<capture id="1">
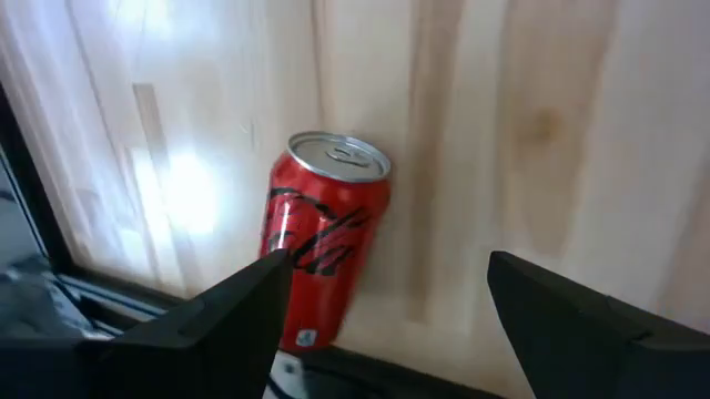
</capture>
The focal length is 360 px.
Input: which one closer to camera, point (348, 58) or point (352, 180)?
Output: point (352, 180)
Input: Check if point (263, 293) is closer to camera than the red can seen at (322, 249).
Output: yes
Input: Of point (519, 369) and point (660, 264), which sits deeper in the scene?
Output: point (519, 369)
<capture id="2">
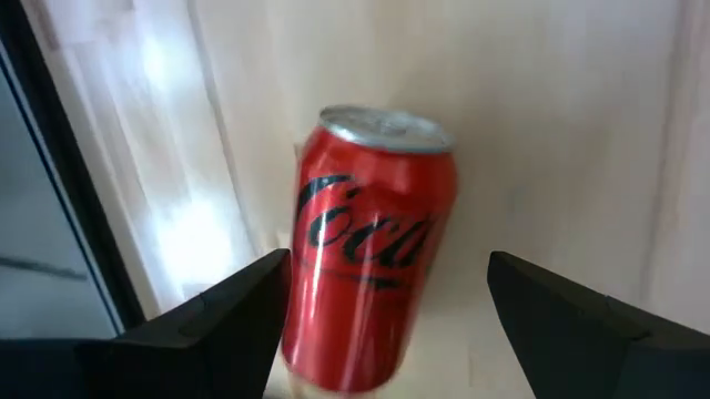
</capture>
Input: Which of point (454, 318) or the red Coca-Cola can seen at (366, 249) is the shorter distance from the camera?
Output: red Coca-Cola can seen at (366, 249)
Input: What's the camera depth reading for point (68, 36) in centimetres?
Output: 22.9
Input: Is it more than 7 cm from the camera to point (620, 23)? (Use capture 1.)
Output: yes
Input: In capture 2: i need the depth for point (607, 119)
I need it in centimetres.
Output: 13.9
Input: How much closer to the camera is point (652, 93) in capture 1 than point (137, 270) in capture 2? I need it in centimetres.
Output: 13.9
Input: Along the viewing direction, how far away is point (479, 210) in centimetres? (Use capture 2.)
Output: 17.1
